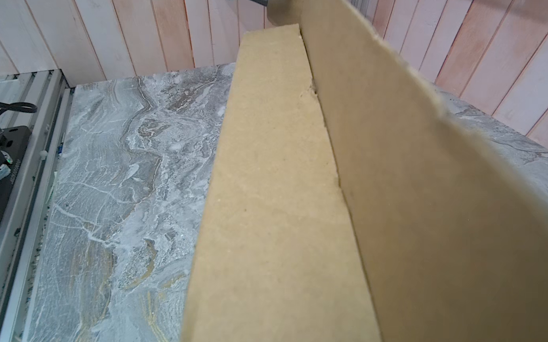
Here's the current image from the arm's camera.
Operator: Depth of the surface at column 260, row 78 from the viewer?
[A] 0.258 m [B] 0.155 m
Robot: [B] 0.155 m
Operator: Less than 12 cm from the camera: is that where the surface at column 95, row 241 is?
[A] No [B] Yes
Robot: [A] No
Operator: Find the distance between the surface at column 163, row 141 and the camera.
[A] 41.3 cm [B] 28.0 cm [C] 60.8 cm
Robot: [A] 41.3 cm
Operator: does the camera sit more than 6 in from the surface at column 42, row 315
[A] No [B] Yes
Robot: [B] Yes
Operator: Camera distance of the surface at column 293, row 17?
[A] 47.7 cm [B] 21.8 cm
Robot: [B] 21.8 cm
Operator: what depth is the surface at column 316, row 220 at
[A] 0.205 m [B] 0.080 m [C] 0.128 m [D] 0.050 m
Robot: [B] 0.080 m
